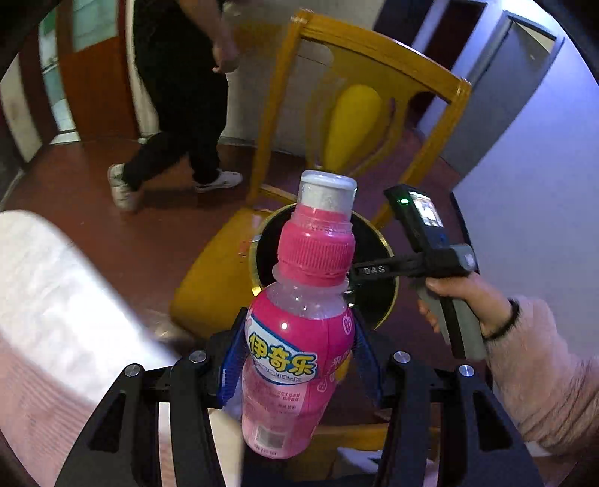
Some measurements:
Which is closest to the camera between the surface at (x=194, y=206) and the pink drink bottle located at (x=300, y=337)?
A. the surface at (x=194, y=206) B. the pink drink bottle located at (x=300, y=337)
B
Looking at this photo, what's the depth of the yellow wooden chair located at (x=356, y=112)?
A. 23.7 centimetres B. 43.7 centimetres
B
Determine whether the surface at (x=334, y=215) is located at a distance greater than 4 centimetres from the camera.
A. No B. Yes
B
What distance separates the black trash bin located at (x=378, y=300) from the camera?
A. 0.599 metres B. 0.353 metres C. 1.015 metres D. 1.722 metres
B
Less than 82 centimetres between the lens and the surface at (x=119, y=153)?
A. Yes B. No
B
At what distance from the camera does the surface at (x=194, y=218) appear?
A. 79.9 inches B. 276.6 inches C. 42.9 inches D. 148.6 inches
C
